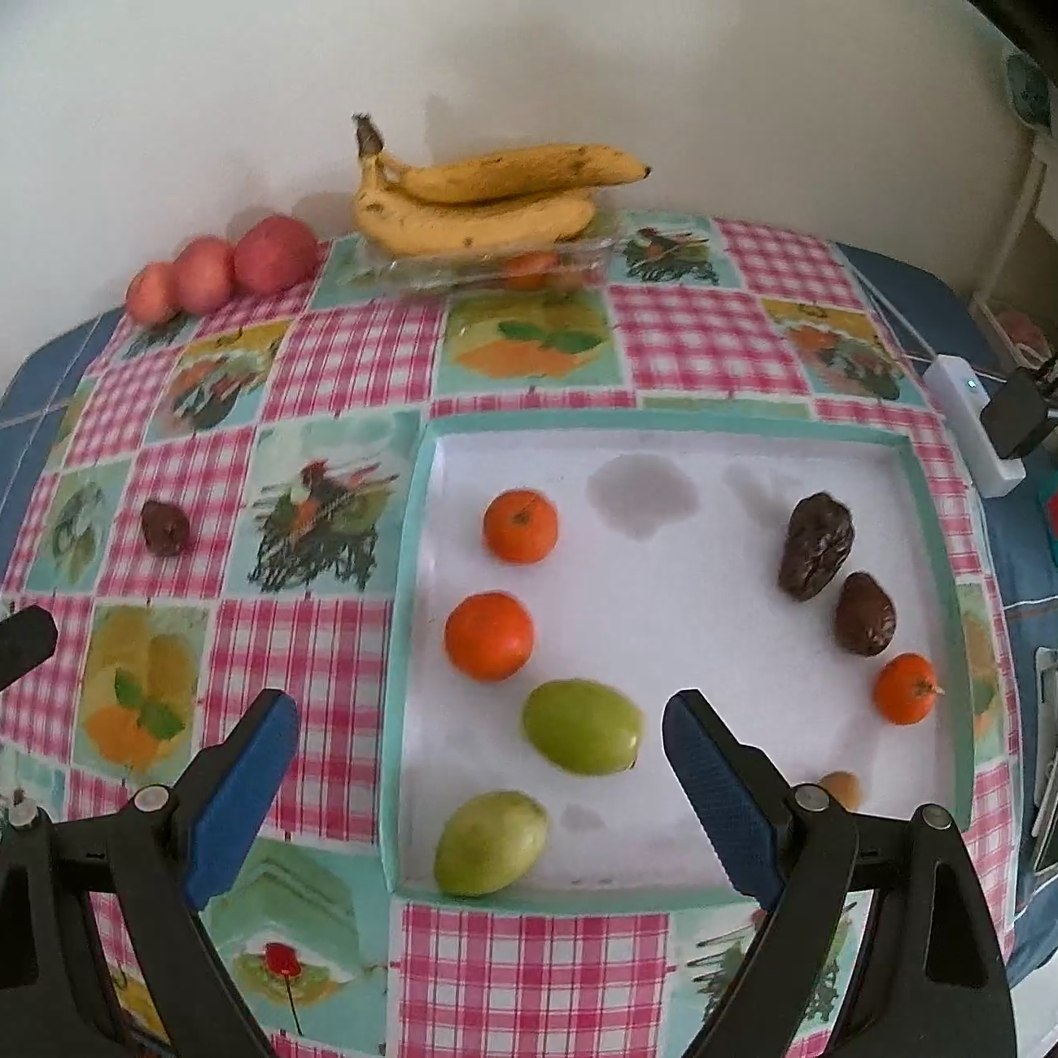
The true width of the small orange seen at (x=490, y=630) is 1.5 inches.
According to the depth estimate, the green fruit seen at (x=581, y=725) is 7.2 inches from the camera.
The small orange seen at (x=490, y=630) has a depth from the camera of 8.0 inches.
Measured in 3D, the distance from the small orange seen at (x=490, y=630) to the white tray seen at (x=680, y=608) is 3.7 inches.
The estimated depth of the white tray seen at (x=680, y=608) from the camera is 8.9 inches.
